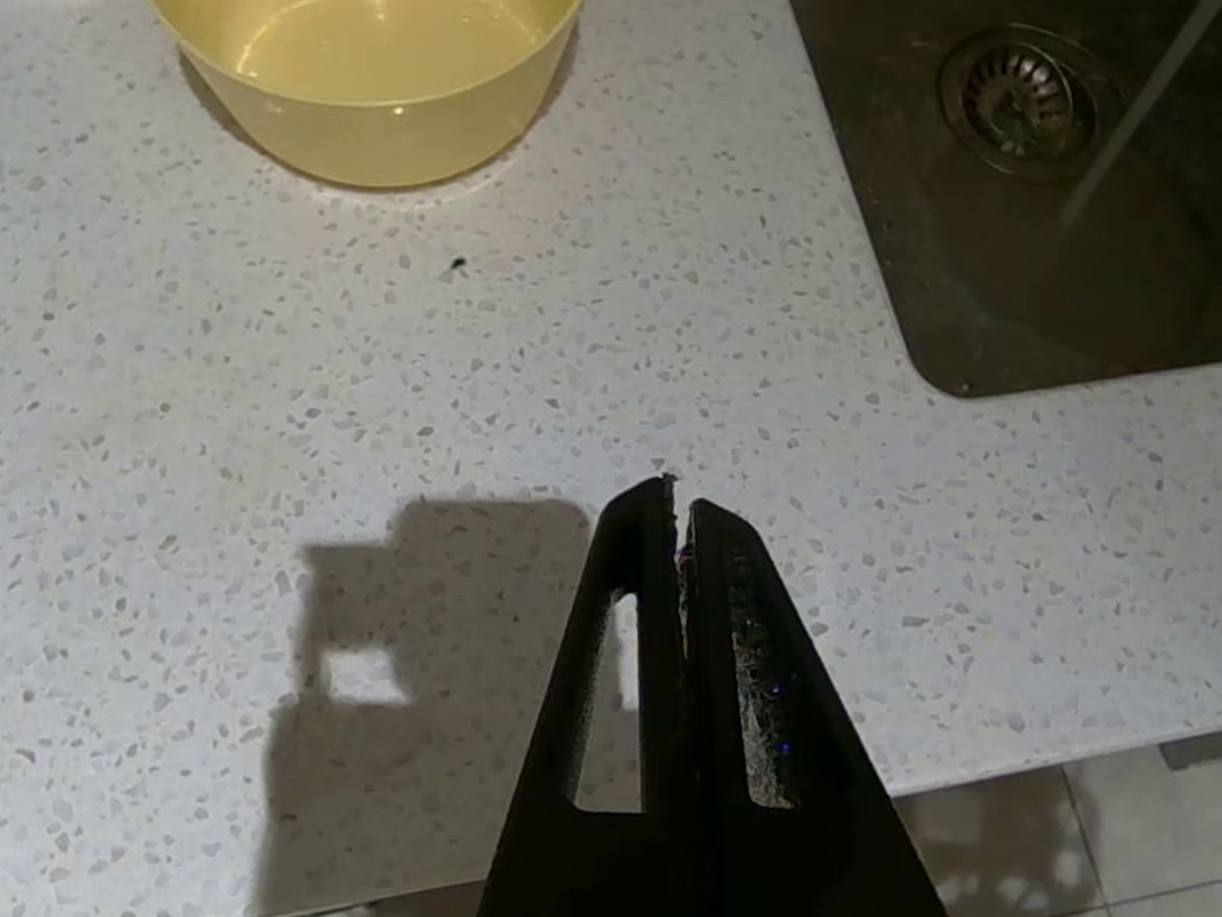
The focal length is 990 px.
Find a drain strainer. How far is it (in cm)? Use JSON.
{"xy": [1026, 88], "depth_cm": 31.4}
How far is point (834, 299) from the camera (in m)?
0.285
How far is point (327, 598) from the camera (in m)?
0.250
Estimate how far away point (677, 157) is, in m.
0.299
